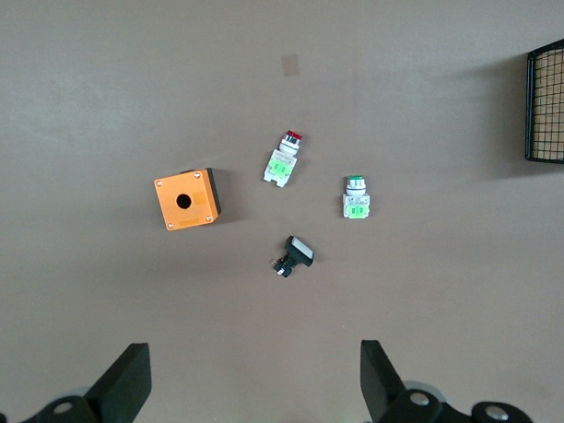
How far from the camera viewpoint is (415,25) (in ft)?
1.68

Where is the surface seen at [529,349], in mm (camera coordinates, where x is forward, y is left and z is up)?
(615, -430, -241)

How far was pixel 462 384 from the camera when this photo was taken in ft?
2.08

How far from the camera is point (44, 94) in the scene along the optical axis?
1.793 ft

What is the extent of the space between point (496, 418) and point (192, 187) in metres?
0.46

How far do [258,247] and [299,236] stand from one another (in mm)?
69

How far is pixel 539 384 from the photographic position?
630 millimetres

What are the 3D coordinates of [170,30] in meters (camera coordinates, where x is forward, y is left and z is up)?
(0.522, 0.164, 0.265)

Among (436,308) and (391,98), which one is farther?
(436,308)

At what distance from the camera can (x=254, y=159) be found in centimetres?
55.9

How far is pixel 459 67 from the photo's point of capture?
52.2cm

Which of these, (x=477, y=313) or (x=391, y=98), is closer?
(x=391, y=98)

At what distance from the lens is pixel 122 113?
0.55 meters

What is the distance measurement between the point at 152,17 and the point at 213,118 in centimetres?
16.6

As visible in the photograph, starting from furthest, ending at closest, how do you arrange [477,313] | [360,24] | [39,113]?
1. [477,313]
2. [39,113]
3. [360,24]

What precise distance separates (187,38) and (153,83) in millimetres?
84

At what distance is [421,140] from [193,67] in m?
0.36

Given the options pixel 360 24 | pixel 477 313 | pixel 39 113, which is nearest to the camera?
pixel 360 24

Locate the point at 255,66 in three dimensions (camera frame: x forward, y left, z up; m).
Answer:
(0.530, 0.039, 0.214)

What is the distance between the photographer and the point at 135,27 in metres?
0.52

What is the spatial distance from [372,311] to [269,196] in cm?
26.5

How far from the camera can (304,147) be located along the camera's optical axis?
1.815 ft

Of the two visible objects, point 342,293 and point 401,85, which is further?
point 342,293
